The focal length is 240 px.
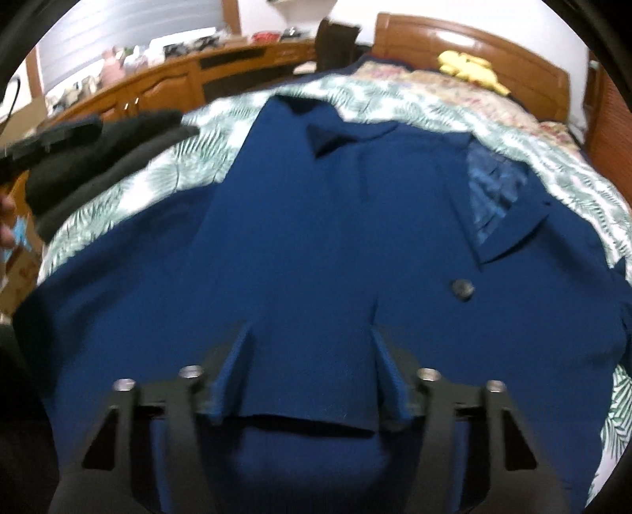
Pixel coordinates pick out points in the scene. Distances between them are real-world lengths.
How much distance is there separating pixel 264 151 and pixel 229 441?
234mm

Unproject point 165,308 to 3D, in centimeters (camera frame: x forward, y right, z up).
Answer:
(13.9, -9.6, -3.0)

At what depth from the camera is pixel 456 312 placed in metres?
0.135

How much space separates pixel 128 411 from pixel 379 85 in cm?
99.7

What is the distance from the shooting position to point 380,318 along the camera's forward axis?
135mm

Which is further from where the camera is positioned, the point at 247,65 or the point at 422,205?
the point at 247,65

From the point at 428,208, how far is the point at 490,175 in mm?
182

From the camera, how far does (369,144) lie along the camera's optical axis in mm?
282

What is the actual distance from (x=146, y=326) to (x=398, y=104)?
666 millimetres

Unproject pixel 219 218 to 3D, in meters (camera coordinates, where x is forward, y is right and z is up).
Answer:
(0.175, -0.070, 0.034)

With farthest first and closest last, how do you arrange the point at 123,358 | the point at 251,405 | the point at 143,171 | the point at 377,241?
the point at 143,171, the point at 377,241, the point at 123,358, the point at 251,405

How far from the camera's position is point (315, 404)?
3.58 inches

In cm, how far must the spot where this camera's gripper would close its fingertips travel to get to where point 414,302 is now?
6.7

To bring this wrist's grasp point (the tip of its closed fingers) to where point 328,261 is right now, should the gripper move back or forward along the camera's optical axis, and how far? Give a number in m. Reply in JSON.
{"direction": "forward", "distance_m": 0.032}

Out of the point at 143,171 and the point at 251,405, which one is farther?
the point at 143,171

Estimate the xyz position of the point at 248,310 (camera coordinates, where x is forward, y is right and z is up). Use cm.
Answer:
(13.0, -3.4, -2.7)

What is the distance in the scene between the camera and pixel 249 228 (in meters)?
0.164

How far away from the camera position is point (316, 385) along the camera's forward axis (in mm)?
98

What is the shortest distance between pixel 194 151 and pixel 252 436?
1.330 feet

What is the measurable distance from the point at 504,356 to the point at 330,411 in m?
0.115

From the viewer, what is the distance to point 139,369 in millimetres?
108

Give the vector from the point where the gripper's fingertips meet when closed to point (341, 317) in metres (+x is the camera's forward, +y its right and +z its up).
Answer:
(0.002, 0.016, 0.006)

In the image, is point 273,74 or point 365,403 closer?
point 365,403

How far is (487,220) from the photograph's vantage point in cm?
20.9

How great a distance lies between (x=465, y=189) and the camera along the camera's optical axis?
0.777ft

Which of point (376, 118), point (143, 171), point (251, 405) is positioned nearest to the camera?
point (251, 405)

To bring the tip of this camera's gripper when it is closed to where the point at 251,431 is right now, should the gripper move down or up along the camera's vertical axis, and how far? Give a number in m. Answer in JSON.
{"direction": "down", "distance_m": 0.038}
